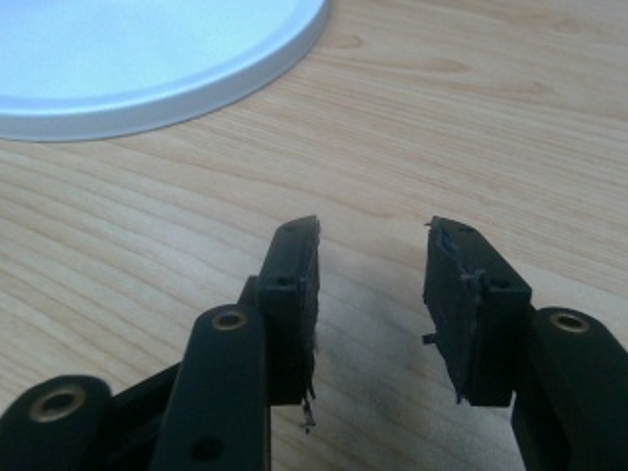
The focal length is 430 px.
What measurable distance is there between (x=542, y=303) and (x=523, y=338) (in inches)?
2.36

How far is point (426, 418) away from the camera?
0.104 m

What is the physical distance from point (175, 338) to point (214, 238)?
0.034 m

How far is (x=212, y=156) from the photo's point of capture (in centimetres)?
15.9

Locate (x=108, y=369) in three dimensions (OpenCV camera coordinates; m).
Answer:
(-0.054, 0.035, 0.113)

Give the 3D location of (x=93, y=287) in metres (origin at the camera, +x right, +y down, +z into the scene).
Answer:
(-0.065, 0.015, 0.128)

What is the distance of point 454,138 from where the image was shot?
16.2 cm

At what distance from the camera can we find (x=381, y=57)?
193 mm

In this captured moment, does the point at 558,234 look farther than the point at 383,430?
Yes

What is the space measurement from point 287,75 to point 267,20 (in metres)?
0.029

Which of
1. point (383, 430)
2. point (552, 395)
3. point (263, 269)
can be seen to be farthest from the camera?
point (383, 430)

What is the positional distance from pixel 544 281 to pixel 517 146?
0.059m

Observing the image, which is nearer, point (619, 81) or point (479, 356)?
point (479, 356)

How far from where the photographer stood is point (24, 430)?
0.051 m

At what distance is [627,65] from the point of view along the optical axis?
188mm

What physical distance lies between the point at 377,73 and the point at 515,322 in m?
0.145

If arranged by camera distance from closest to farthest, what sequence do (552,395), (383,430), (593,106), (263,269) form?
1. (552,395)
2. (263,269)
3. (383,430)
4. (593,106)

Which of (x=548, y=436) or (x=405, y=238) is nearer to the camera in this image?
(x=548, y=436)

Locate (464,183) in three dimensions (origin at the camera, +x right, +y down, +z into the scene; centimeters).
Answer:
(5.3, -1.8, 14.8)

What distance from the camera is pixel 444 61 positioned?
19.1 cm

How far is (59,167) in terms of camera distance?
157mm

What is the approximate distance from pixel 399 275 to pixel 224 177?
70 mm

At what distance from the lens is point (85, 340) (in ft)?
0.388
